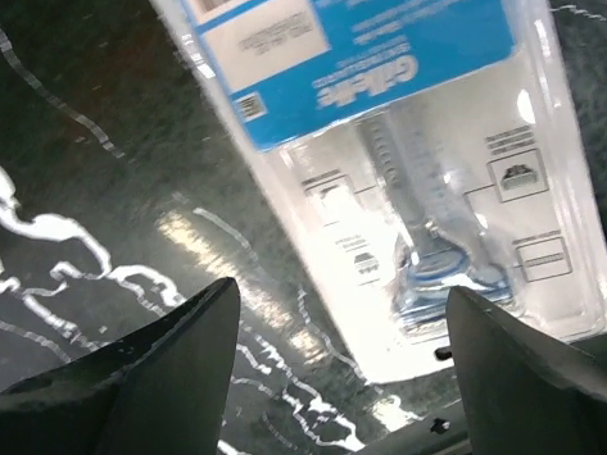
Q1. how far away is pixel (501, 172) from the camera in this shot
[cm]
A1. 16.2 cm

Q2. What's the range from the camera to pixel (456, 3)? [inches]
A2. 4.8 in

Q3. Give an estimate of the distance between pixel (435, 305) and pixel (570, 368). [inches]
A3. 4.3 in

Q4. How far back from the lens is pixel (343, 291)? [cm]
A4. 19.8 cm

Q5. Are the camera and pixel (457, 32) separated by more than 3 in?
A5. Yes

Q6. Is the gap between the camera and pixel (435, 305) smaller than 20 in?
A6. Yes

